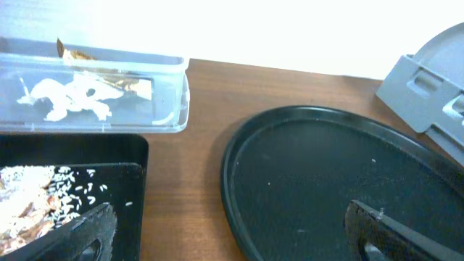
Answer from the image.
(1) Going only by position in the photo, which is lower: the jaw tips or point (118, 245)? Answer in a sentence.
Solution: Point (118, 245) is lower in the photo.
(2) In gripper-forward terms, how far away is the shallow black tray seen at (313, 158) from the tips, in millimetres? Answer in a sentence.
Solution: The approach-axis offset between the TCP and the shallow black tray seen at (313, 158) is 230 millimetres.
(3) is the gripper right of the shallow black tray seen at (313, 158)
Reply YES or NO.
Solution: NO
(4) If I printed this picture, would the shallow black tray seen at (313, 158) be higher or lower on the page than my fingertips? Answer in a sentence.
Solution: In the picture, the shallow black tray seen at (313, 158) appears higher than the fingertips.
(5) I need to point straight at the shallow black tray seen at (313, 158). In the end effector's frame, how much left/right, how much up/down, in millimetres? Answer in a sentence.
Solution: The in-plane displacement from the gripper axis to the shallow black tray seen at (313, 158) amounts to 121 millimetres right and 119 millimetres down.
